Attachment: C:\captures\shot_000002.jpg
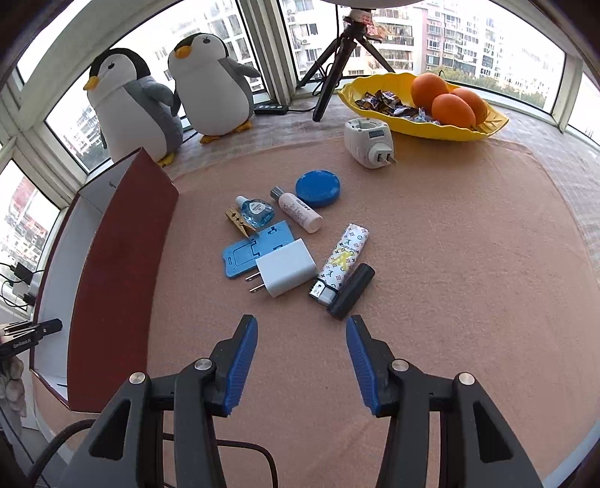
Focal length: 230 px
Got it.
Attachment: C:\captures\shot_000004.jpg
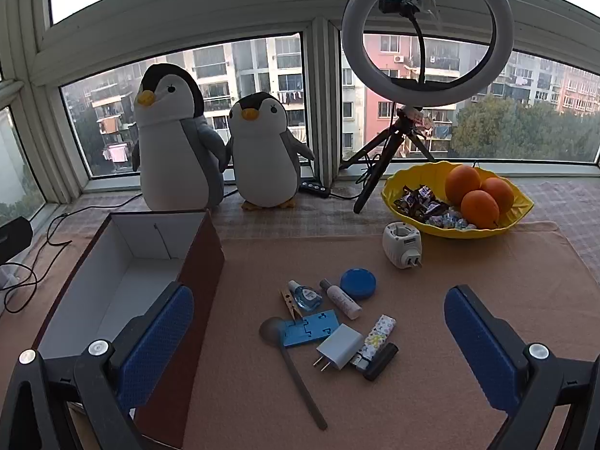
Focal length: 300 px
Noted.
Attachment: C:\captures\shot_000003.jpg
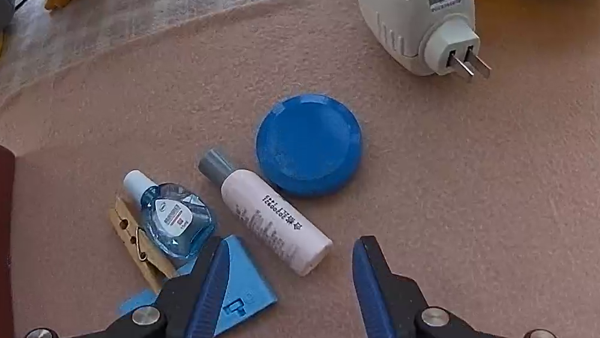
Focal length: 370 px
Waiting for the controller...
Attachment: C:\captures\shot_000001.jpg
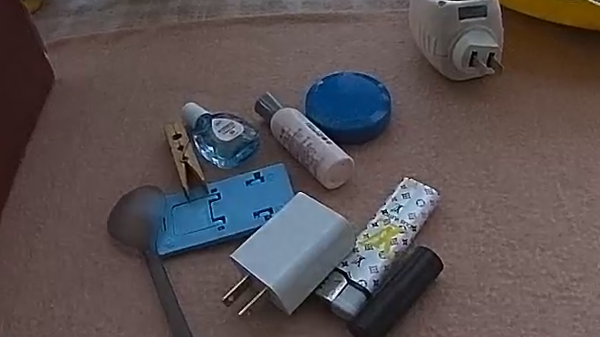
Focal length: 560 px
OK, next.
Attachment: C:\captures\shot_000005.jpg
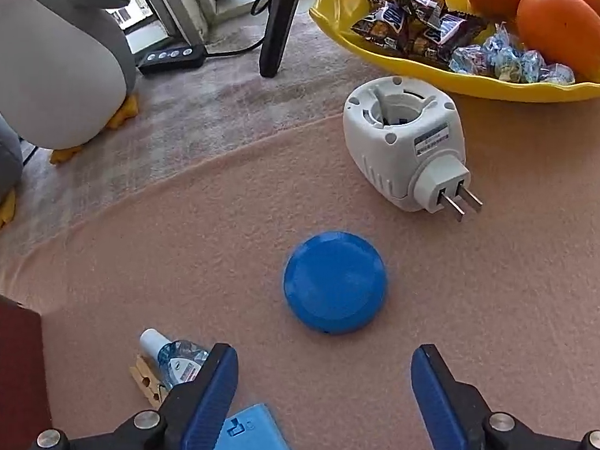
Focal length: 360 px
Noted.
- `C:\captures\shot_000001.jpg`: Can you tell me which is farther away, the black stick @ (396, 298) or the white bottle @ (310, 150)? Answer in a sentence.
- The white bottle is further away.
